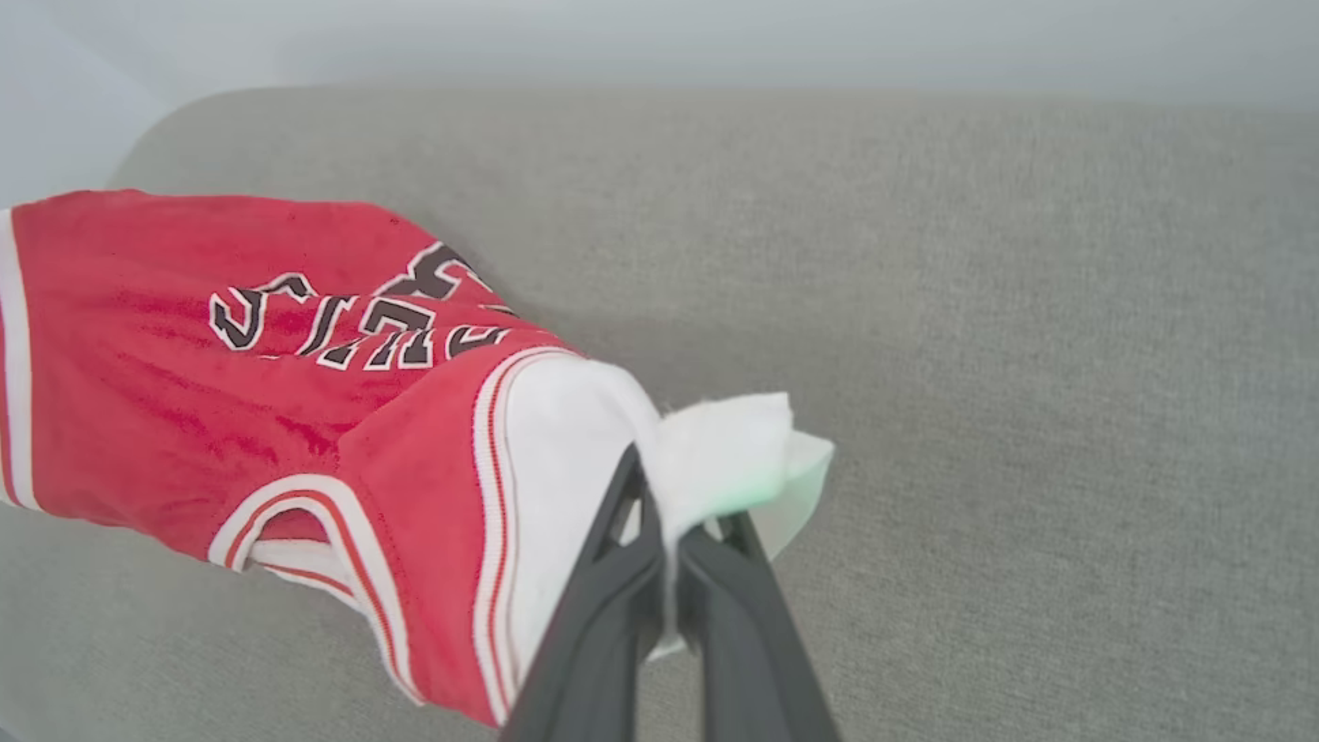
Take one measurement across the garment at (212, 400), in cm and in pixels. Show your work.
Real size ≈ 17.4 cm
Edges: (150, 535), (306, 203)
Size in the image = sqrt((306 - 150)^2 + (535 - 203)^2) = 367 px
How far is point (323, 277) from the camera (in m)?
0.332
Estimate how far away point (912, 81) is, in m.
0.525
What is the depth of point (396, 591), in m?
0.210
